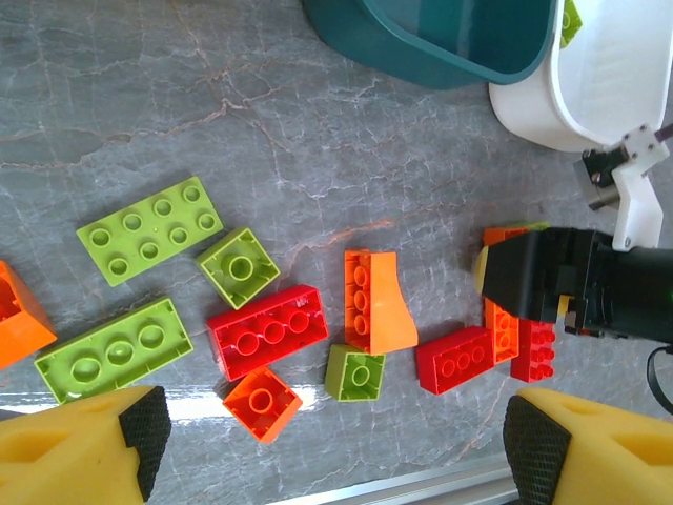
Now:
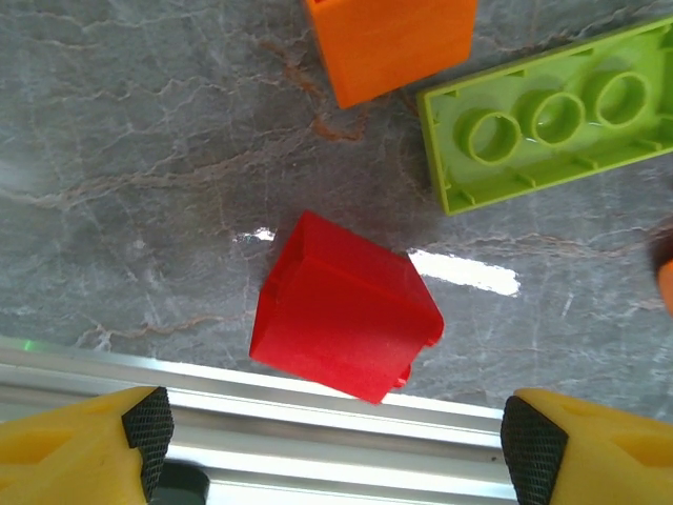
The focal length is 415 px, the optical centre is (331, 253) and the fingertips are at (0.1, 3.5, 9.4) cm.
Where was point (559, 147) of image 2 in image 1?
[124, 366]
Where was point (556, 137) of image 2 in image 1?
[123, 361]
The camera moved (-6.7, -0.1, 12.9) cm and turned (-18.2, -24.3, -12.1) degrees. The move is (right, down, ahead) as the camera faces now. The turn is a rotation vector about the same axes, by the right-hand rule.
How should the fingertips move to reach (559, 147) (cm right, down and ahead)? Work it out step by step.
Match in image 1: (124, 366)
Lens distortion: small
Without the rotation = (124, 366) rotated by (18.2, 24.3, 12.1) degrees = (314, 203)
Shift in x = 314 - 559 = -245 px
Pixels from centre = 314 - 331 = -17 px
Depth = (focal length * move right - pixels from centre * move ahead) / shift = (415 * (-6.7) - (-17) * 12.9) / (-245) = (-2780.5 - (-219.3)) / (-245) = -2561.2 / (-245) = 10.5 cm
Right of the camera = (x - centre x) * depth / focal length = (559 - 331) * 10.5 / 415 = 5.8 cm
Down from the camera = (y - centre y) * depth / focal length = (147 - 253) * 10.5 / 415 = -2.7 cm
Offset = (right, down, depth) - fingertips = (5.8, -2.7, 10.5) - (0.1, 3.5, 9.4) = (5.7, -6.2, 1.1) cm
Between the fingers? no
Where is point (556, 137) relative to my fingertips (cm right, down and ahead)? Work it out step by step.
Match in image 1: (123, 361)
Lens distortion: small
Without the rotation = (123, 361) rotated by (18.2, 24.3, 12.1) degrees = (314, 199)
Shift in x = 314 - 556 = -242 px
Pixels from centre = 314 - 331 = -17 px
Depth = (focal length * move right - pixels from centre * move ahead) / shift = (415 * (-6.7) - (-17) * 12.9) / (-242) = (-2780.5 - (-219.3)) / (-242) = -2561.2 / (-242) = 10.6 cm
Right of the camera = (x - centre x) * depth / focal length = (556 - 331) * 10.6 / 415 = 5.7 cm
Down from the camera = (y - centre y) * depth / focal length = (137 - 253) * 10.6 / 415 = -3.0 cm
Offset = (right, down, depth) - fingertips = (5.7, -3.0, 10.6) - (0.1, 3.5, 9.4) = (5.6, -6.5, 1.2) cm
Between the fingers? no
